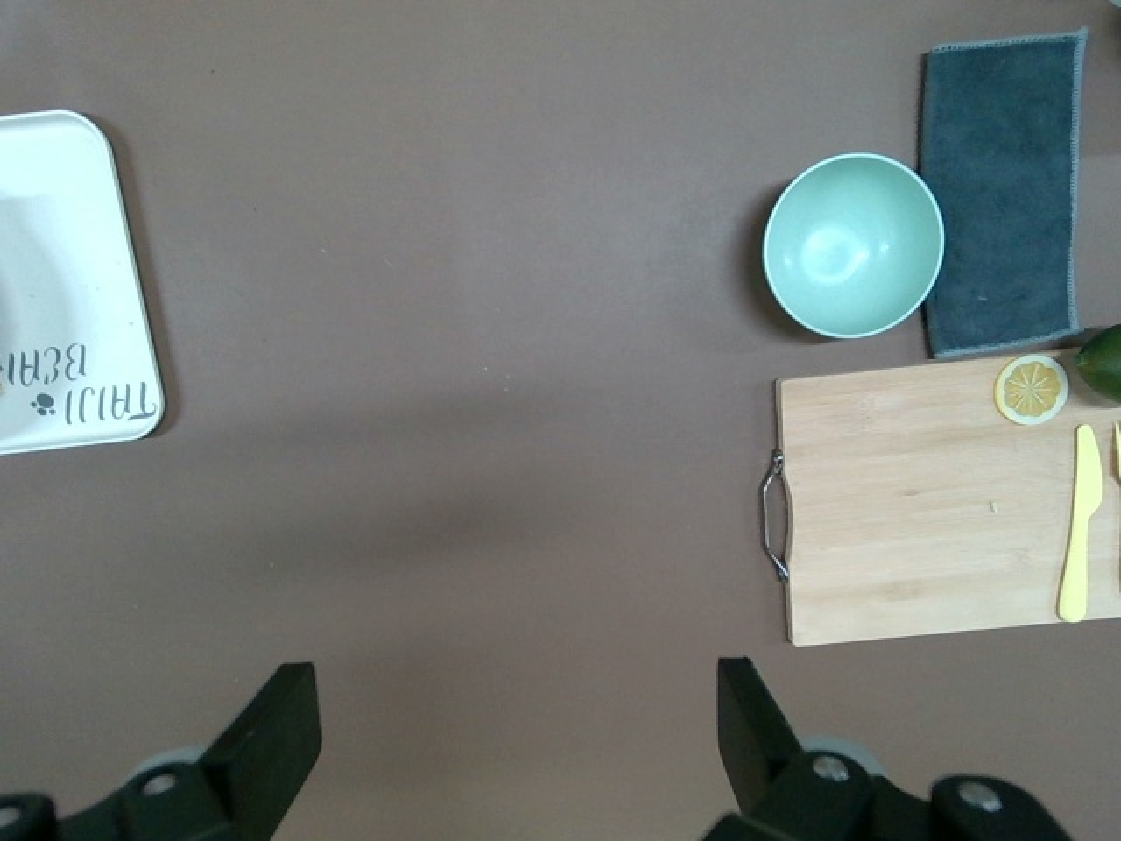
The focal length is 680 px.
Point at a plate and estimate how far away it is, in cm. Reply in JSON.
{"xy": [79, 375], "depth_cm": 56.8}
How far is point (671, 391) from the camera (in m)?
0.57
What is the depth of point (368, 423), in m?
0.57
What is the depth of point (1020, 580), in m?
0.58
